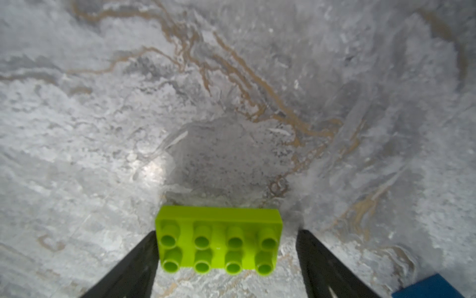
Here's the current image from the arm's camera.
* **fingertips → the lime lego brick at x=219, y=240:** 0.5in
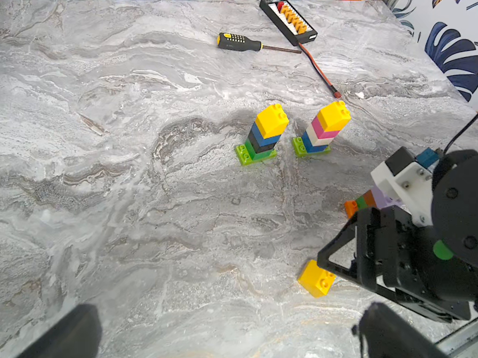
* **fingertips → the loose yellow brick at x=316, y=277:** 11.8in
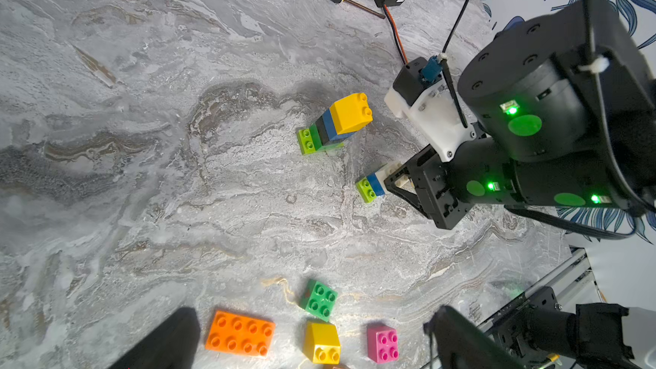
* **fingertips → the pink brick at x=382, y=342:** 10.3in
